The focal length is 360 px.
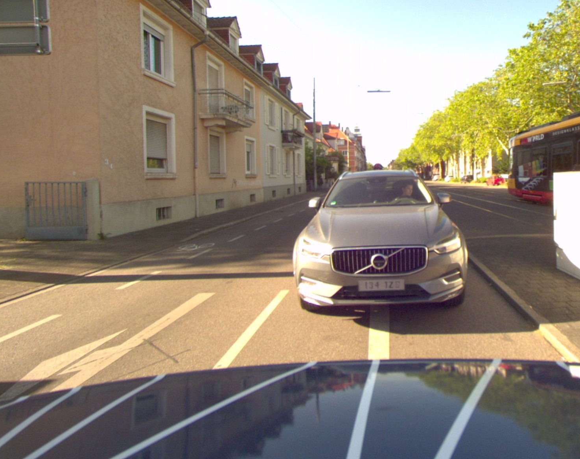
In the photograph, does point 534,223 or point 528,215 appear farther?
point 528,215

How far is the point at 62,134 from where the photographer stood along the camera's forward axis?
10682mm

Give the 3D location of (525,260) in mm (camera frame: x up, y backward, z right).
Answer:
(-598, -5688, 4161)

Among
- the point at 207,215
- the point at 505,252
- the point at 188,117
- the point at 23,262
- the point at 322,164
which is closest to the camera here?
the point at 505,252

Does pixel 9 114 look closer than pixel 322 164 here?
Yes

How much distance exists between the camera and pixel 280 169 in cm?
2660

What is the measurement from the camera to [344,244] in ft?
12.1

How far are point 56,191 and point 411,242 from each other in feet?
33.0

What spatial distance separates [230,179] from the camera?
1840 cm

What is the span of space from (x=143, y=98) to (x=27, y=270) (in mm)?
6075

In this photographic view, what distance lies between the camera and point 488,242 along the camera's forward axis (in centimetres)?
737

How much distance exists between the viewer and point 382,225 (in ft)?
13.7

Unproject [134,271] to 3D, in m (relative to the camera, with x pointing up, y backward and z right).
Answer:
(-0.75, -8.08, -2.84)

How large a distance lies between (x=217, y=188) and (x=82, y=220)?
23.2 feet

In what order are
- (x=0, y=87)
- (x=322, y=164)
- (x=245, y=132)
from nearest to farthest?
(x=0, y=87) → (x=245, y=132) → (x=322, y=164)

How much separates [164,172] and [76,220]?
3591 mm

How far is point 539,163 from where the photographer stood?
12.4 meters

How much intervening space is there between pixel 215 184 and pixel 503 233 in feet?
40.4

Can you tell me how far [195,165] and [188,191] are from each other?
1.06 meters

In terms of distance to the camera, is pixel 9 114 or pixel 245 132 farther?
pixel 245 132

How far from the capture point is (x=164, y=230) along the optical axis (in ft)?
42.4

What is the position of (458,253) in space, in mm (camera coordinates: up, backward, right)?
(-273, -3539, 1781)

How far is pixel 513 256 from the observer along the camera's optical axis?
6.04m
